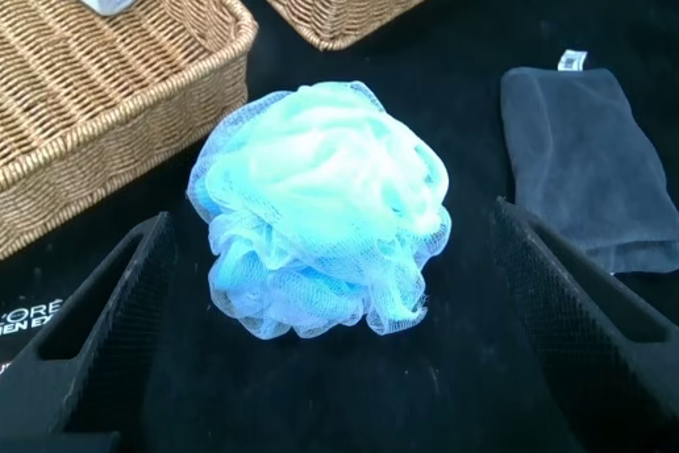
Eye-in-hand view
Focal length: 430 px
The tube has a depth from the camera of twenty-four centimetres.
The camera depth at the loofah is nineteen centimetres.
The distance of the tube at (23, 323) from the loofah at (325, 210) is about eighteen centimetres.
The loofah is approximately thirteen centimetres in width.
